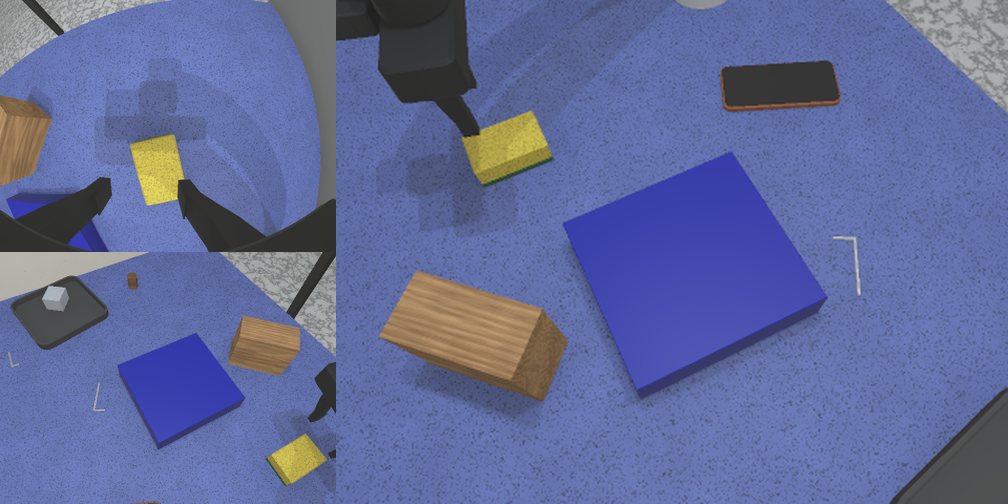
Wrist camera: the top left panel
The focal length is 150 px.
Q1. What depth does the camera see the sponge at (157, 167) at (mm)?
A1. It's roughly 175 millimetres from the lens.

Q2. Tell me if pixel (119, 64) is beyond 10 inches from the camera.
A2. No.

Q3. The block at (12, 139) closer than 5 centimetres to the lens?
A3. No.

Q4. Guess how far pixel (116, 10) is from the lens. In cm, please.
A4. About 109.0 centimetres from the camera.

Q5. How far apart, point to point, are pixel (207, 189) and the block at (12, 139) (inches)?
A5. My estimate is 11.4 inches.

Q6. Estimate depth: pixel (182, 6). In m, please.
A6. Around 0.209 metres.

